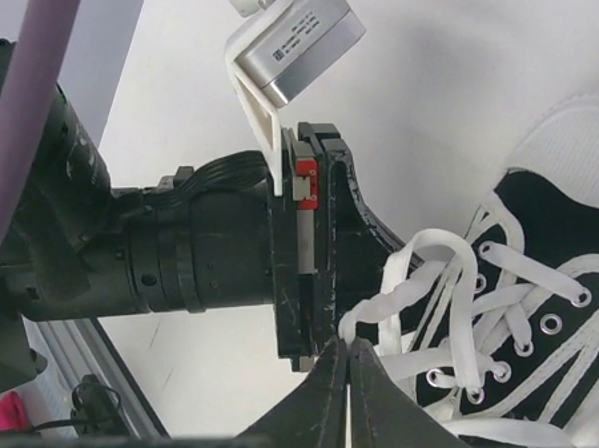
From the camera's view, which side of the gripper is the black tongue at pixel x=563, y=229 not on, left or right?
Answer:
left
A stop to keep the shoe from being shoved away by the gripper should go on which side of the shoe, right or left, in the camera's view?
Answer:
right
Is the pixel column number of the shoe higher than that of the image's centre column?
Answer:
yes
